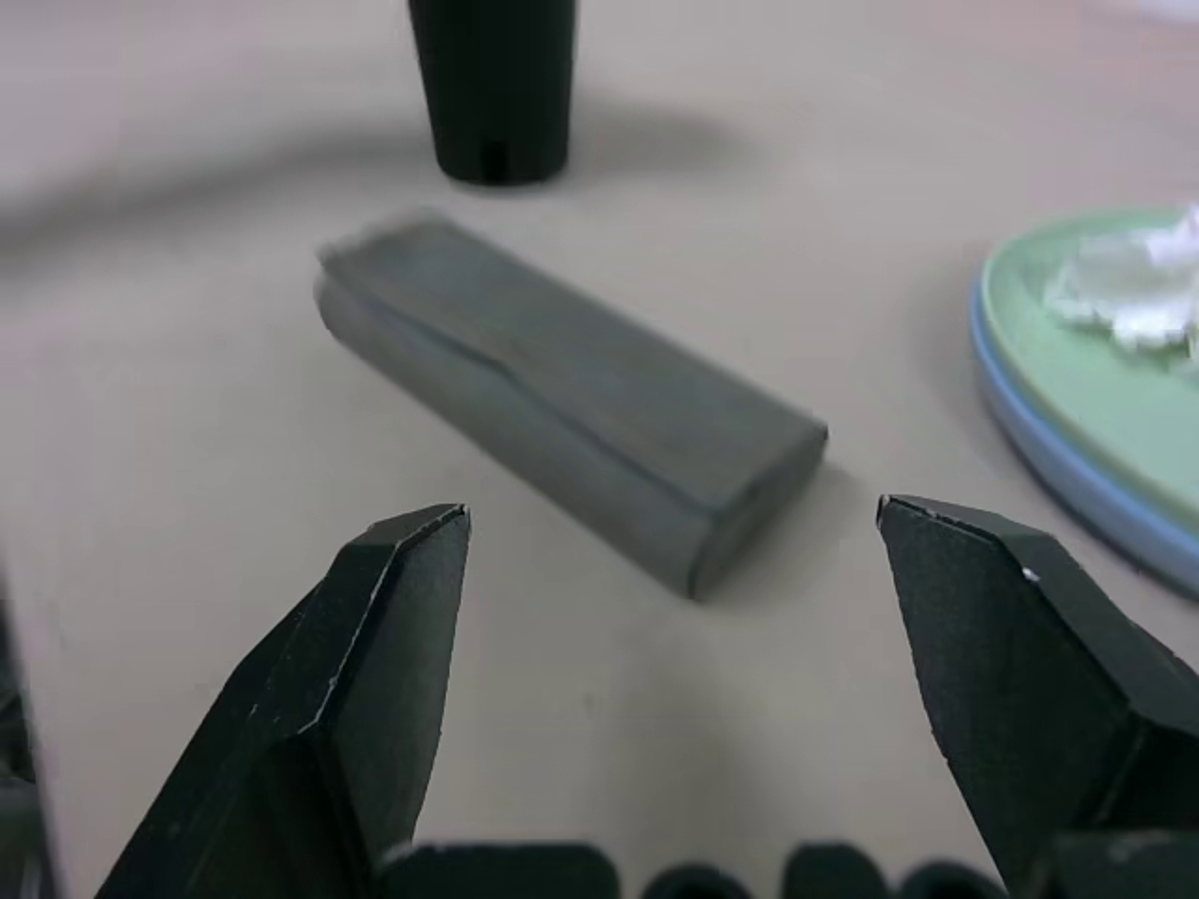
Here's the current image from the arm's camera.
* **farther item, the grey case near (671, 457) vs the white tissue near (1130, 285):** The white tissue
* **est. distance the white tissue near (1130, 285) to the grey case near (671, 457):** 16 centimeters
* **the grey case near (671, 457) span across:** 5 centimeters
